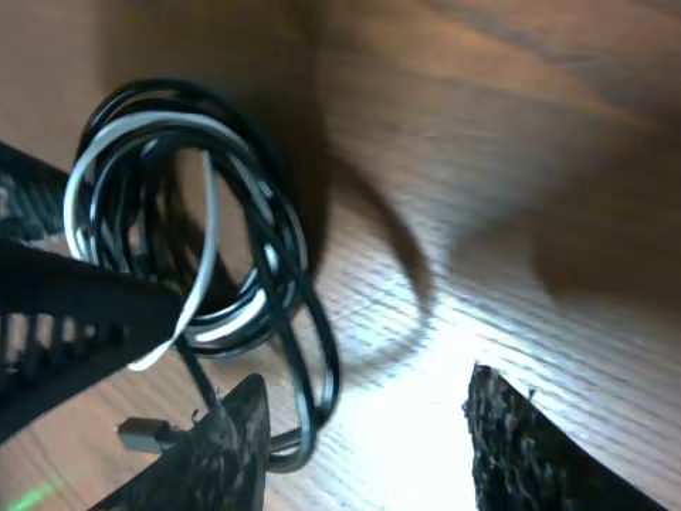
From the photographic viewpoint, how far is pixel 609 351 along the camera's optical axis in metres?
0.108

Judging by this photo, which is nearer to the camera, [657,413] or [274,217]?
[657,413]

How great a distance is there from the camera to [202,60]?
162mm

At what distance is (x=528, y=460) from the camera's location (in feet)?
0.203

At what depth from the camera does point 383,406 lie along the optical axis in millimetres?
145

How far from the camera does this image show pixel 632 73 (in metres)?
0.097

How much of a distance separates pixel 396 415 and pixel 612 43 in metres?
0.114

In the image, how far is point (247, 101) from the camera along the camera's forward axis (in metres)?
0.154

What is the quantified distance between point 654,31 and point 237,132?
110mm

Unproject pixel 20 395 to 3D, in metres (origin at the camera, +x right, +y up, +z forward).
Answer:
(-0.064, -0.028, 0.094)

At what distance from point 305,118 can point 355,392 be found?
0.088 meters

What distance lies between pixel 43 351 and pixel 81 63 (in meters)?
0.150

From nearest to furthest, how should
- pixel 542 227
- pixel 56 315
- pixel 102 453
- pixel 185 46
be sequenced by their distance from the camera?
pixel 56 315 → pixel 542 227 → pixel 185 46 → pixel 102 453

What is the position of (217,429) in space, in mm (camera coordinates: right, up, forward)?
(-19, -28, 73)

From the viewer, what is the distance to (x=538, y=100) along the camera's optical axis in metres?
0.108

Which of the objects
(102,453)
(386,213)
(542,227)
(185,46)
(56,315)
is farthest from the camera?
(102,453)

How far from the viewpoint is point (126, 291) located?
10.1 centimetres

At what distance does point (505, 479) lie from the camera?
0.241 feet

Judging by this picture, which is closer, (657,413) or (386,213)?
(657,413)

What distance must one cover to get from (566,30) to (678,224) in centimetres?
5.0

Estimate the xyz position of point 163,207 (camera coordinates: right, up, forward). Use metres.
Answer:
(-0.069, 0.019, 0.183)

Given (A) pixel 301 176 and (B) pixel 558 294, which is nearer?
(B) pixel 558 294

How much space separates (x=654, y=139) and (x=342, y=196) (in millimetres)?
81
